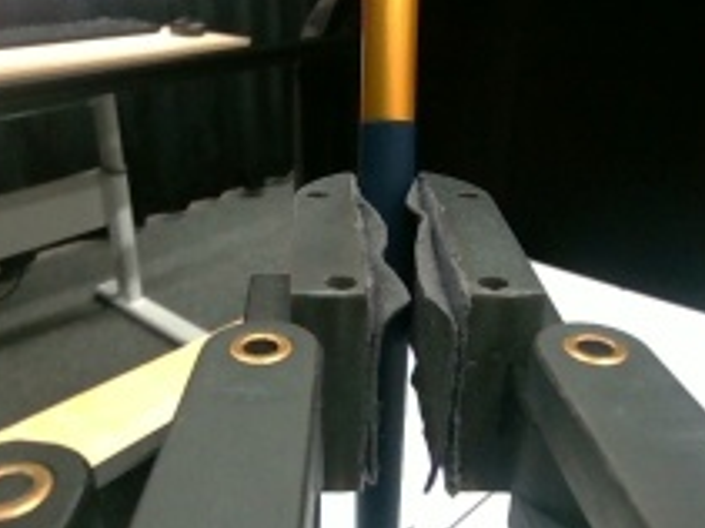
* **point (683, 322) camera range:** 0.56 m.
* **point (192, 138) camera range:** 2.49 m.
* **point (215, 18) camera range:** 2.40 m.
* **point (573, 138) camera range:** 1.18 m.
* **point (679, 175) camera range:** 1.06 m.
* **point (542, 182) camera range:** 1.23 m.
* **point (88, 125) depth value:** 2.12 m.
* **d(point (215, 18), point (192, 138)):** 0.41 m.
